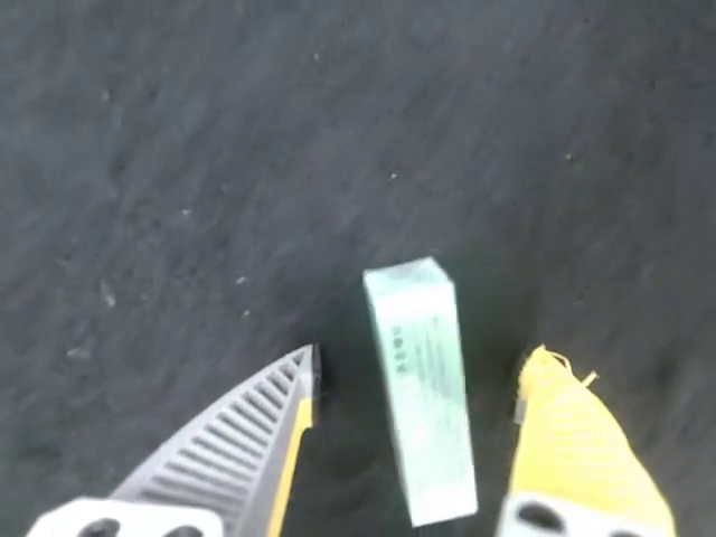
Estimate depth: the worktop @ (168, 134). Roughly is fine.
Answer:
It's 11 cm away.
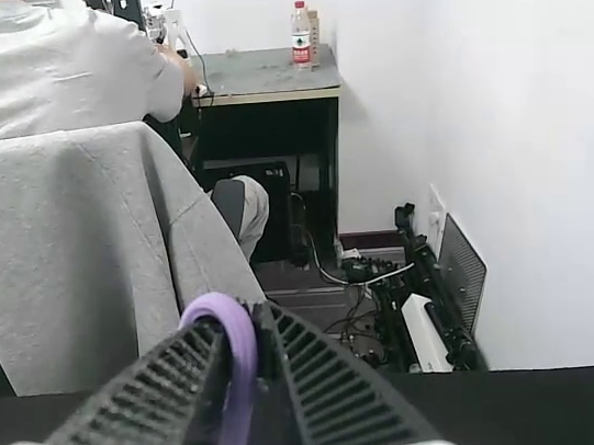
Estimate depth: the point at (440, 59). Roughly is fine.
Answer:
It's 143 cm away.
